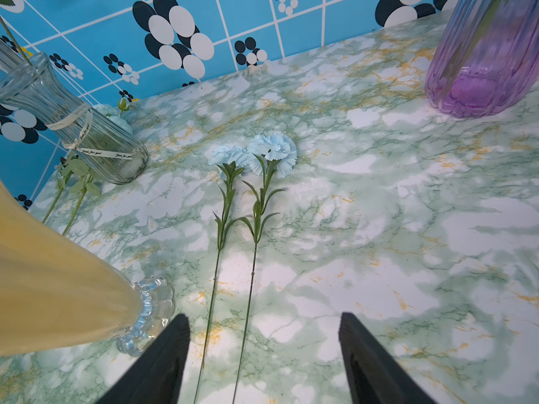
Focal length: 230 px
Q: To bring the camera into contact with one of the yellow vase near (20, 292) or the green stem near (255, 244), which needs more travel?
A: the green stem
Q: If the arm carries something sideways from the green stem near (255, 244) to the yellow vase near (20, 292), which direction does it move across the picture, left or right?
A: left
Q: If the gripper were lined up over the yellow vase near (20, 292) but meant to reach the green stem near (255, 244), which way should it shift in the image, right or left?
A: right
